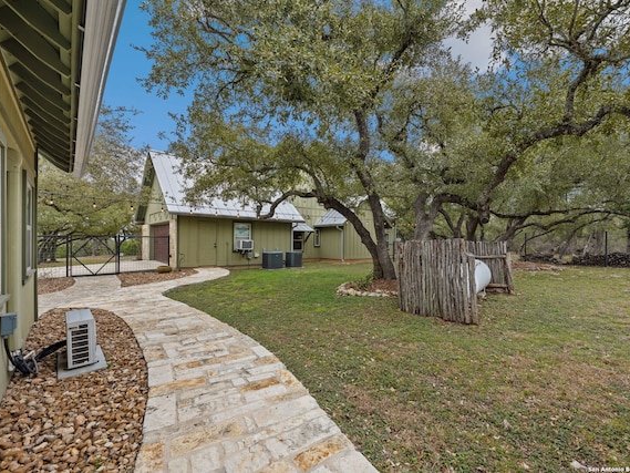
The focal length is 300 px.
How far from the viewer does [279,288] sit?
8165mm

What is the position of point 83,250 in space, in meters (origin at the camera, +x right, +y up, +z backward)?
(-16.93, -1.06, -22.98)

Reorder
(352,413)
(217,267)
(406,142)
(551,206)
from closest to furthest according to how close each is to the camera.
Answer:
(352,413) → (406,142) → (551,206) → (217,267)

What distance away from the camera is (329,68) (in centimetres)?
409

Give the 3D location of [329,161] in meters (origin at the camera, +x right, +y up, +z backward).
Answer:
(0.37, 1.80, -7.19)

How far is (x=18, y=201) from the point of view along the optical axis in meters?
3.63

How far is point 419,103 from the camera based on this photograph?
708 centimetres

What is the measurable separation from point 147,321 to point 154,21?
5620mm

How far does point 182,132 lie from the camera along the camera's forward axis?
7.24m

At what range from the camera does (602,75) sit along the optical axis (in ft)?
14.3

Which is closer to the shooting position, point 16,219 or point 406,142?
point 16,219

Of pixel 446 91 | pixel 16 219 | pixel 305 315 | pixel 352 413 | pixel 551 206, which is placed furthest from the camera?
pixel 551 206

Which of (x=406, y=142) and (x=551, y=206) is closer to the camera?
(x=406, y=142)

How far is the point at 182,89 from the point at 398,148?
5104 mm

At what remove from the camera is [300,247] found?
17889 mm

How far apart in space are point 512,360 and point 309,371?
2281mm

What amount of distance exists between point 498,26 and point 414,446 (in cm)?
593

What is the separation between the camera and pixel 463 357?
3402 mm

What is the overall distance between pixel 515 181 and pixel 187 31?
27.6 ft

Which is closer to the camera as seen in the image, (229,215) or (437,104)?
(437,104)

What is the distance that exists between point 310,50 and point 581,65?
4.38 meters

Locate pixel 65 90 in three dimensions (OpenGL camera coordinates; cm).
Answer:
(-222, 131, -281)

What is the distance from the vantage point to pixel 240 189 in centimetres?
809
